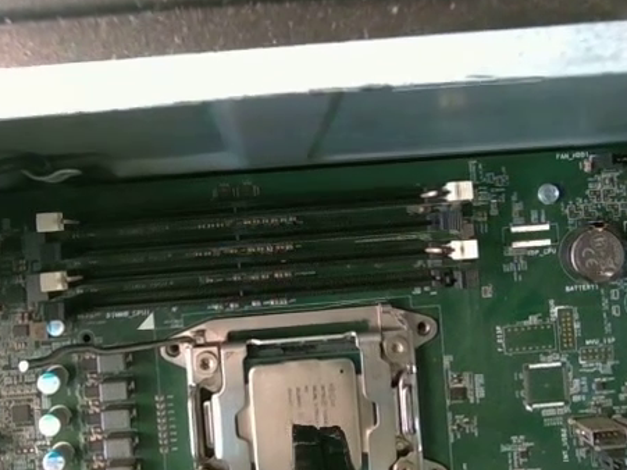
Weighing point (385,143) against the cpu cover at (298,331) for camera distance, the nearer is point (385,143).
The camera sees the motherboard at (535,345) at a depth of 213 millimeters.
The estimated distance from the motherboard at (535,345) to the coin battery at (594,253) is 41 millimeters.
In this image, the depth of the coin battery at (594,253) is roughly 209 millimeters.
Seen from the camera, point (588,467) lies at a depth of 215 millimeters.
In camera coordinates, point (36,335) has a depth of 198 millimeters.
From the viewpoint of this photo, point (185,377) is 203 millimeters away.
